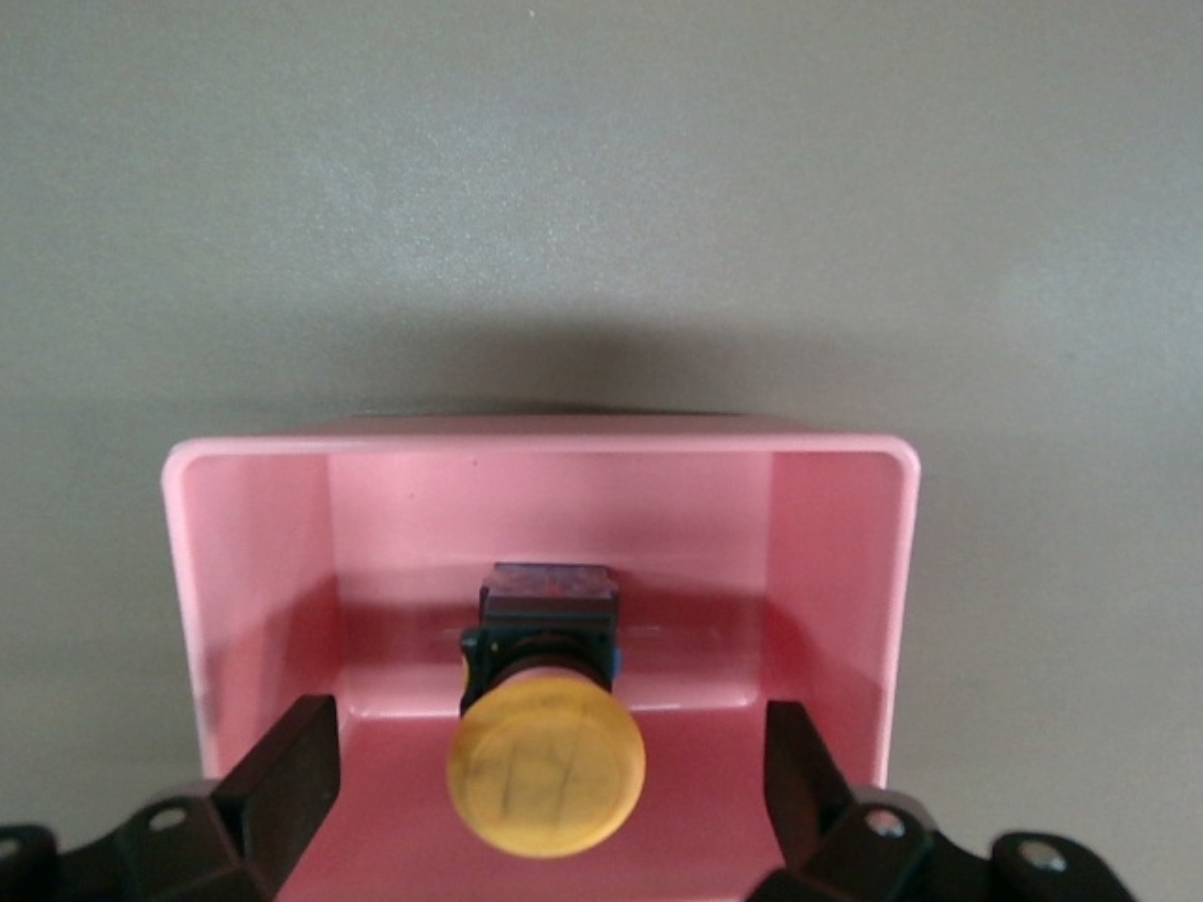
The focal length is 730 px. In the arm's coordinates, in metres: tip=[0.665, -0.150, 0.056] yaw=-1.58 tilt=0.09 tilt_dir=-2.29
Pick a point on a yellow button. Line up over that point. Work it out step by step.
Yellow button: pixel (546, 762)
Where the gripper would land: (558, 718)
Offset right in the picture ≈ -0.003 m
Offset up in the picture ≈ 0.007 m (measured in the arm's xy plane; from this camera angle, the point appears below the landing spot)
Picture right, in the arm's axes = (cos(yaw), sin(yaw)) = (cos(-1.58), sin(-1.58)) = (-0.009, -1.000)
Picture up, in the arm's axes = (-sin(yaw), cos(yaw)) = (1.000, -0.009)
Move = offset right · picture right + offset up · picture up = -0.003 · (-0.009, -1.000) + 0.007 · (1.000, -0.009) = (0.007, 0.003) m
Target = tip + move = (0.665, -0.150) + (0.007, 0.003) = (0.672, -0.147) m
Distance to move = √(0.007² + 0.003²) = 0.008 m
Lined up before moving (within 0.02 m)? 0.008 < 0.02, so yes
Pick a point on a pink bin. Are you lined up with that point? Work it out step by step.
Pink bin: pixel (335, 545)
Where the gripper would land: (558, 718)
Offset right in the picture ≈ -0.061 m
Offset up in the picture ≈ 0.026 m
Picture right, in the arm's axes = (cos(yaw), sin(yaw)) = (cos(-1.58), sin(-1.58)) = (-0.009, -1.000)
Picture up, in the arm's axes = (-sin(yaw), cos(yaw)) = (1.000, -0.009)
Move = offset right · picture right + offset up · picture up = -0.061 · (-0.009, -1.000) + 0.026 · (1.000, -0.009) = (0.027, 0.061) m
Target = tip + move = (0.665, -0.150) + (0.027, 0.061) = (0.692, -0.089) m
Distance to move = √(0.027² + 0.061²) = 0.067 m
Lined up (within 0.02 m)? 0.067 ≥ 0.02, so no
